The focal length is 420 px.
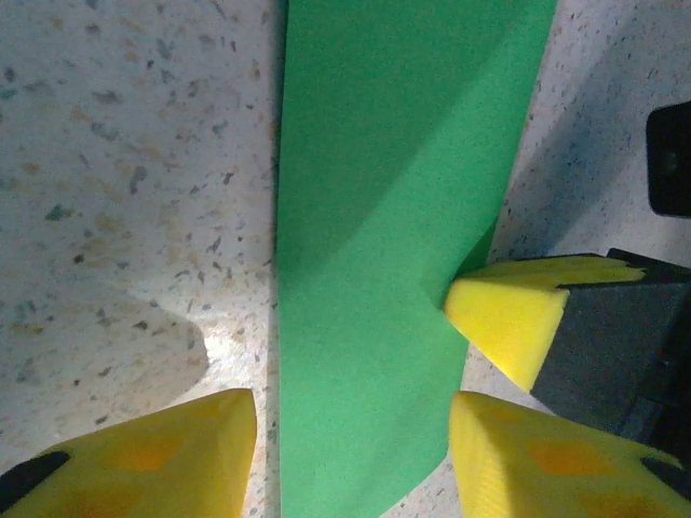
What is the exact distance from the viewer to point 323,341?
12.0cm

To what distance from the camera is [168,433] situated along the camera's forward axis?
7.1 centimetres

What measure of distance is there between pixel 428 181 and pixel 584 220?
13.9 centimetres

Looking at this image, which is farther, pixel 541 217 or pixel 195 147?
pixel 541 217

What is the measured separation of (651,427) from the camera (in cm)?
13.5

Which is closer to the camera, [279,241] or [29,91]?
[29,91]

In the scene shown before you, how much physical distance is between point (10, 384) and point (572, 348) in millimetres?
140

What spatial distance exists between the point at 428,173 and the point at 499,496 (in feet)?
0.282

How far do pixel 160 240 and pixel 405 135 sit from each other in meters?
0.068

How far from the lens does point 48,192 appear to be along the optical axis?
0.218 feet

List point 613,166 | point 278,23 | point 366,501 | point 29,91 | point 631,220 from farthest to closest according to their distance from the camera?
point 631,220
point 613,166
point 366,501
point 278,23
point 29,91

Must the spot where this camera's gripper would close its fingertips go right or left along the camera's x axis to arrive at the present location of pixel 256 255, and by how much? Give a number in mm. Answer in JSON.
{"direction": "left", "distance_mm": 22}

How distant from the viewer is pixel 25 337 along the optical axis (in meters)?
0.071

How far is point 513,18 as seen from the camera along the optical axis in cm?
12.5

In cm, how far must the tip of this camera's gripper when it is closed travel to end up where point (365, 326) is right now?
3.9

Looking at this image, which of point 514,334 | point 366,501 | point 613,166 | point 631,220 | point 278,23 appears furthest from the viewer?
point 631,220

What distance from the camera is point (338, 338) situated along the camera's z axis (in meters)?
0.123

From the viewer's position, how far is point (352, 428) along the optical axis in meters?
0.144

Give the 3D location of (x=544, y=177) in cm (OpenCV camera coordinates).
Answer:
(8.3, -3.4, 17.4)

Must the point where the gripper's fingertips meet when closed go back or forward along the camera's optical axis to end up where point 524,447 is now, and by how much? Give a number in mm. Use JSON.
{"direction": "back", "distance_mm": 26}

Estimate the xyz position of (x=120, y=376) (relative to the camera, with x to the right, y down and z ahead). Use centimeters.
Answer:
(-4.6, 2.4, 8.5)

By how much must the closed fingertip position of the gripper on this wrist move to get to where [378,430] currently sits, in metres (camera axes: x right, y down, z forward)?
(0.011, 0.029, 0.062)

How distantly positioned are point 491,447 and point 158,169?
7.5cm

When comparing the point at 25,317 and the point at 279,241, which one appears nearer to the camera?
the point at 25,317

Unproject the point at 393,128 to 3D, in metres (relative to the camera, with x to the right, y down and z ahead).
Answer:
(0.013, -0.034, 0.109)

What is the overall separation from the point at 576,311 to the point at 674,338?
3.5 centimetres

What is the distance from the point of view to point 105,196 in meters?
0.072
